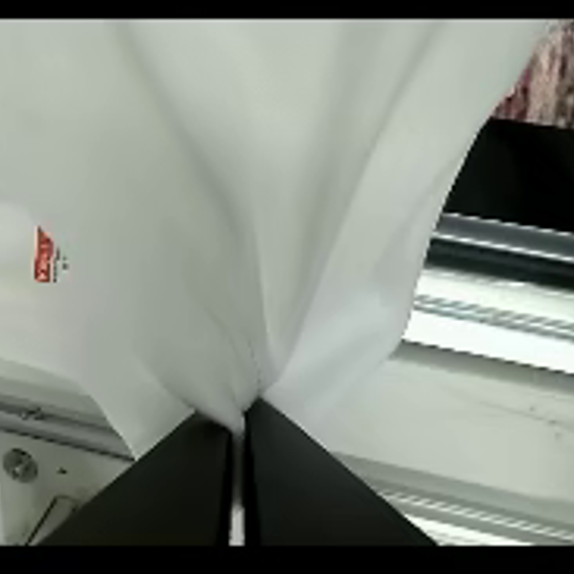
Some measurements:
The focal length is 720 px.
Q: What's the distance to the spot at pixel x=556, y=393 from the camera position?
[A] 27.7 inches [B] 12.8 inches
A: B
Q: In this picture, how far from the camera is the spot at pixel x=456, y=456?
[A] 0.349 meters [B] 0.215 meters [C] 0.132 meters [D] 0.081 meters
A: A
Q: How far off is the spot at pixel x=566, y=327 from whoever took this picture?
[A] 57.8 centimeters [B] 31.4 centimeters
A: B
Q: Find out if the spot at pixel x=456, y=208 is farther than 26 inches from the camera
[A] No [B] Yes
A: A
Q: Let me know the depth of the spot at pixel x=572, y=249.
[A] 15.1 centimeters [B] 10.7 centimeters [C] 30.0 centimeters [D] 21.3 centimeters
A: C
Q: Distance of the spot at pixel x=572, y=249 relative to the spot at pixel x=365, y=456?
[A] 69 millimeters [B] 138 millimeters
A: B
